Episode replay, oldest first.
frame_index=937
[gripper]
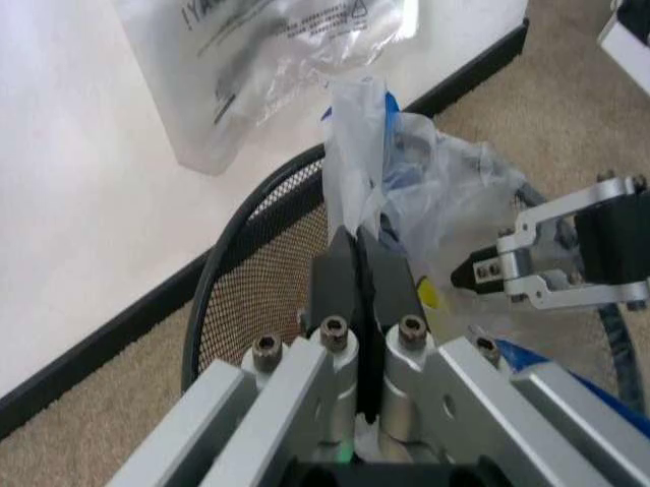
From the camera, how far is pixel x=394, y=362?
3.4 inches.
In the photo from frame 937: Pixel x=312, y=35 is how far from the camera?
Pixel x=312, y=35 sits about 14.9 inches away.
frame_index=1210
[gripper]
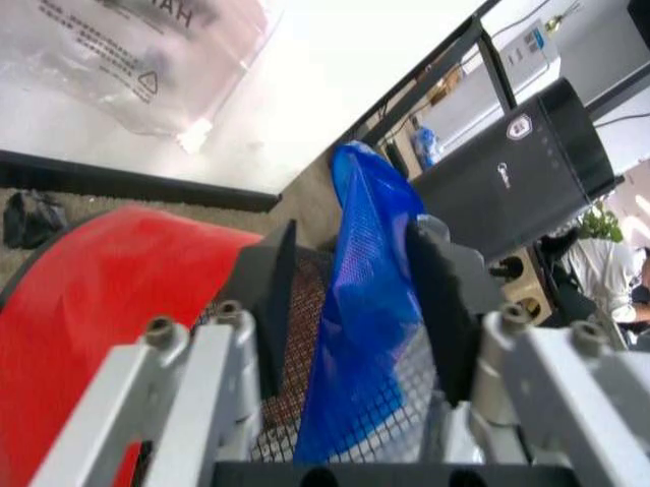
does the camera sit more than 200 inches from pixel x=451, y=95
no
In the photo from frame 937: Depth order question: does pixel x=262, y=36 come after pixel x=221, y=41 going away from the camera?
yes
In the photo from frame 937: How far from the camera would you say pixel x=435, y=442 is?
Approximately 3.3 inches.
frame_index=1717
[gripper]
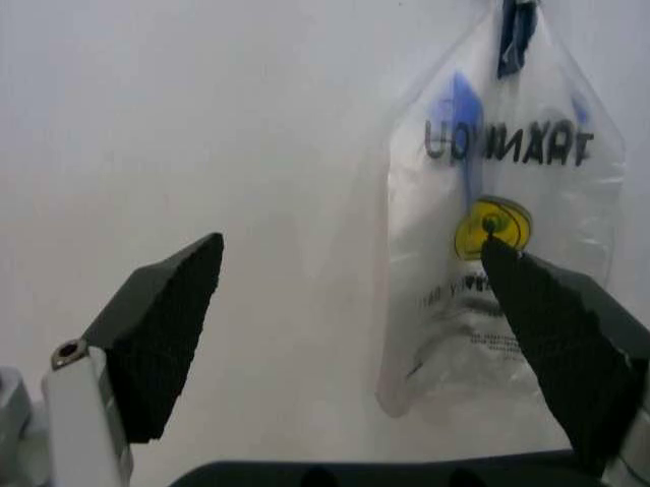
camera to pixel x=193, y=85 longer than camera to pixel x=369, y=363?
no
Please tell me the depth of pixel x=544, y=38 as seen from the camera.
Its depth is about 14.6 inches.
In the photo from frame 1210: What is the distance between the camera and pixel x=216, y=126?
Its depth is about 19.3 inches.
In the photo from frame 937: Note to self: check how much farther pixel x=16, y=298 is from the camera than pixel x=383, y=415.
Roughly 10.8 inches.
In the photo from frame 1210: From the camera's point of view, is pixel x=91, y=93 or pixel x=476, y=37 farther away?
pixel x=476, y=37
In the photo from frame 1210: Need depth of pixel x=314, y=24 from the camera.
Roughly 16.6 inches from the viewpoint.
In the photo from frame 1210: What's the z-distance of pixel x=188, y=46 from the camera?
About 12.6 inches.
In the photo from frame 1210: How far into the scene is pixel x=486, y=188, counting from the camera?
Its depth is about 26.1 inches.
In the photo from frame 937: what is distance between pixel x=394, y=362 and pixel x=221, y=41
Best guess: 11.7 inches.
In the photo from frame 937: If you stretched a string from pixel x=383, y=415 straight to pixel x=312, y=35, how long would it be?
About 14.1 inches, straight-line.
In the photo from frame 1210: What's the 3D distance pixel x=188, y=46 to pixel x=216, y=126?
6.8 inches or so.
